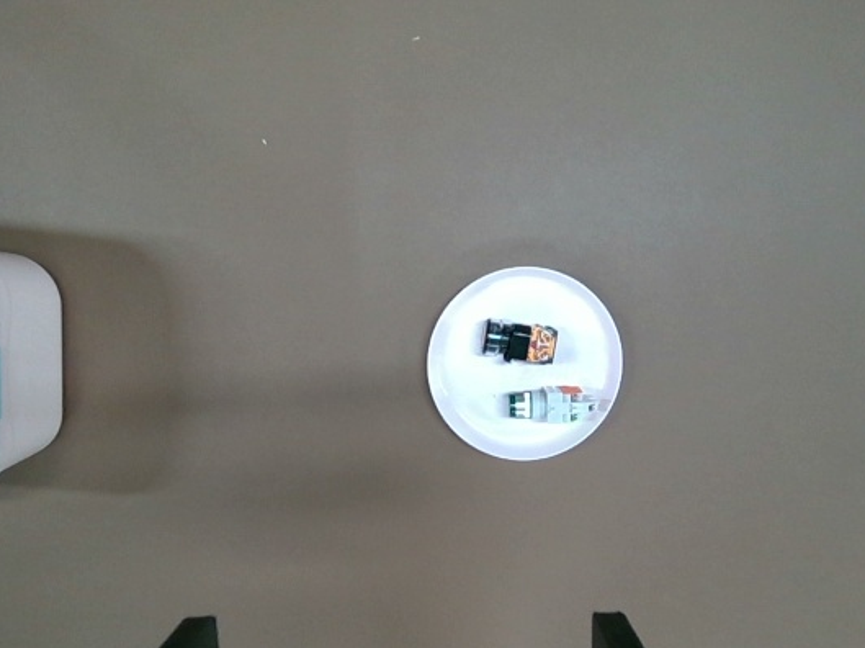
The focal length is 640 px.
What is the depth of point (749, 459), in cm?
63.1
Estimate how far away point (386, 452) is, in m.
0.637
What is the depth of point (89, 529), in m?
0.657
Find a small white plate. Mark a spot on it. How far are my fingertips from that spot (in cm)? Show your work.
Where the fingertips would meet: at (405, 626), depth ≈ 16.4 cm
Small white plate: at (470, 383), depth ≈ 61.9 cm
Ahead = object depth − fingertip depth = 61.9 − 16.4 = 45.5 cm
Right of the fingertips ≈ 3.3 cm
Down from the fingertips ≈ -7.1 cm
Distance = √(ahead² + right² + down²) = √(45.5² + 3.3² + (-7.1)²) = 46.2 cm
